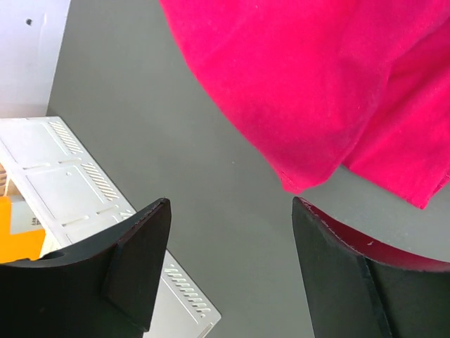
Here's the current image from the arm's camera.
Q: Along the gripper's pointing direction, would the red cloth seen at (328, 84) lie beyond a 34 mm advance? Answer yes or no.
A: Yes
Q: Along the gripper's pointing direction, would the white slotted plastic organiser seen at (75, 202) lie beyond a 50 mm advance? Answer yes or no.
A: Yes
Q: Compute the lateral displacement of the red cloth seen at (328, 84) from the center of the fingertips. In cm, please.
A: 5.5 cm right
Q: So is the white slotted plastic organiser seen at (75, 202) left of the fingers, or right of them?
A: Left
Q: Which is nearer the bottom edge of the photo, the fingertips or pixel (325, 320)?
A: Pixel (325, 320)
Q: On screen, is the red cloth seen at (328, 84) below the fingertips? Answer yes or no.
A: No
